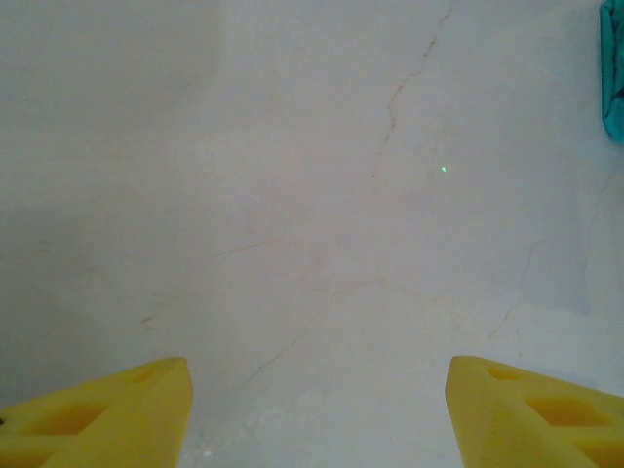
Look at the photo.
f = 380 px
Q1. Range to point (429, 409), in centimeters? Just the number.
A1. 20.5

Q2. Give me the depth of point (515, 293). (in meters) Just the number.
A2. 0.264

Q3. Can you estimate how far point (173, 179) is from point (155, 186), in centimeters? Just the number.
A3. 0.6

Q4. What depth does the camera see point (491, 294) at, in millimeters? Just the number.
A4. 245

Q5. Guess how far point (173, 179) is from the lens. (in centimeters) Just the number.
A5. 12.7

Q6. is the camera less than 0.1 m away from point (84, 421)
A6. yep

